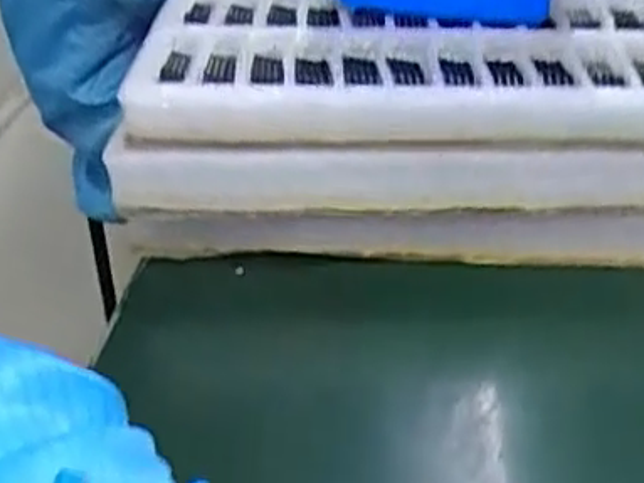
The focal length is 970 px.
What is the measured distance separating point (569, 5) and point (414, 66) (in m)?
0.12

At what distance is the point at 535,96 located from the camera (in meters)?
0.46

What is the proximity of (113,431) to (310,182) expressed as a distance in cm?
20.4

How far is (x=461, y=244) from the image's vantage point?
0.49 meters

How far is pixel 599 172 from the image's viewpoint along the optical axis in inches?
18.07

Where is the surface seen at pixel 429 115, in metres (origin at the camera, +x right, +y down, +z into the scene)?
(0.051, -0.060, 0.457)

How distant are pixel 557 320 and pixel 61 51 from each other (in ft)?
2.07

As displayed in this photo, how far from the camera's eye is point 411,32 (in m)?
0.52

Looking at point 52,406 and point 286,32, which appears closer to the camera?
point 52,406

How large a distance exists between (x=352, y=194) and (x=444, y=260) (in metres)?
0.06

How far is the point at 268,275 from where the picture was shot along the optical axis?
1.689 feet

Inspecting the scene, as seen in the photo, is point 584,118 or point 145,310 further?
point 145,310

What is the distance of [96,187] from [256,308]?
63.4 centimetres

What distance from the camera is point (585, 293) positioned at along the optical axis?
1.634ft

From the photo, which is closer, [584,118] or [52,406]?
[52,406]

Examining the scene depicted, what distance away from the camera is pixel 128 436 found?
295 mm

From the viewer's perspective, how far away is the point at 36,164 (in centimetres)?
120.1

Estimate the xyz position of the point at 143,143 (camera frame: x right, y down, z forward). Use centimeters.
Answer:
(-8.4, -4.7, 48.2)

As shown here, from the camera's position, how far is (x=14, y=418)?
0.939ft

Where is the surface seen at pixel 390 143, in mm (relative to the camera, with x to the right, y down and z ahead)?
(33, -47, 463)

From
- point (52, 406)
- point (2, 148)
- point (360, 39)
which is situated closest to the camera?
point (52, 406)

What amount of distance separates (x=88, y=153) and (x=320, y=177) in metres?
0.68

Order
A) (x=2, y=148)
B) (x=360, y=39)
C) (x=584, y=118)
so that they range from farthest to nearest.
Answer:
(x=2, y=148) > (x=360, y=39) > (x=584, y=118)
